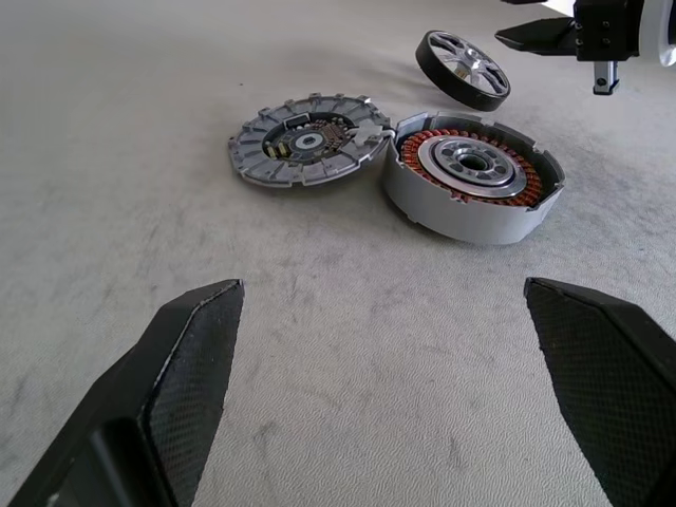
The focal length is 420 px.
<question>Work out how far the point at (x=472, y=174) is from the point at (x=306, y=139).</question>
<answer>around 0.095 m</answer>
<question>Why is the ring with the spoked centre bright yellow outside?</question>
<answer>It isn't yellow; its outer rim is black.</answer>
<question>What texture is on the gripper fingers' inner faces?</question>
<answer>They have a fine grid-like texture.</answer>
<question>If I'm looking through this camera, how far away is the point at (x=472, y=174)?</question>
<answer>around 0.210 m</answer>
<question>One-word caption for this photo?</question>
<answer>Disassembly</answer>
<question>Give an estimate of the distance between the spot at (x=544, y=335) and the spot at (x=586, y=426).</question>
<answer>around 0.022 m</answer>
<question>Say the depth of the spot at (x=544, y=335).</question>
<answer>around 0.095 m</answer>
